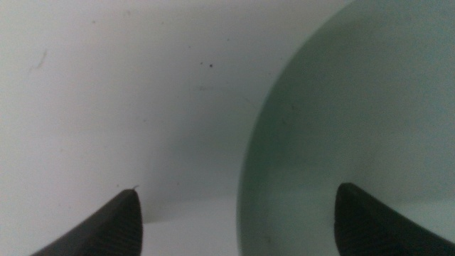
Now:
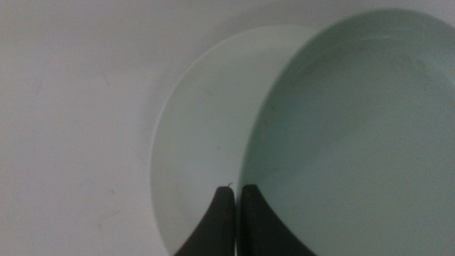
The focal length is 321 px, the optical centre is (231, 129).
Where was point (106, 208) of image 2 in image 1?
out of view
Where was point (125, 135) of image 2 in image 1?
out of view
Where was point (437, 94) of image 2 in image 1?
out of view
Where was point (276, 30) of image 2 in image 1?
out of view
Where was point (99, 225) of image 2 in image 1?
out of view
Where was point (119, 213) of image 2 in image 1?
out of view
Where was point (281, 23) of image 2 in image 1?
out of view
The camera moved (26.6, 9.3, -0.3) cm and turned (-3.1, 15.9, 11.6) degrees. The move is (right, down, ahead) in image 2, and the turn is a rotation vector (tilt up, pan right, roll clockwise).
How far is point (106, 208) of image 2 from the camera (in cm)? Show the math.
In image 1: out of view, so can't triangulate
Depth ≈ 18.2 cm
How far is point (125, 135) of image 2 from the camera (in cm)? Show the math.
In image 1: out of view, so can't triangulate
Depth ≈ 18.8 cm
